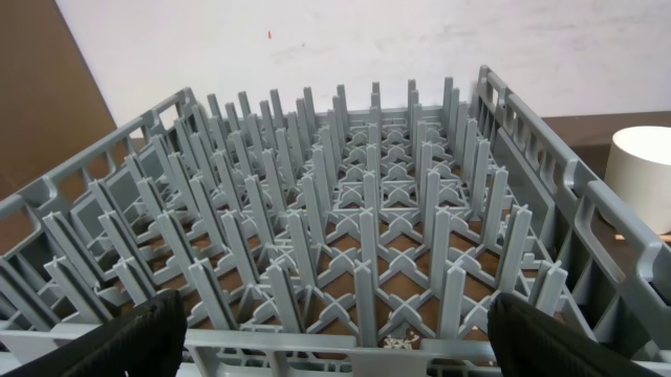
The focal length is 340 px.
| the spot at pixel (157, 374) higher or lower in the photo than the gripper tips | lower |
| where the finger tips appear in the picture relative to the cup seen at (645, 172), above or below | below |
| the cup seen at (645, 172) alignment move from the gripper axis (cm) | 25.7 right / 3.9 down |
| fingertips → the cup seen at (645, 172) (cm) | 32.1 |
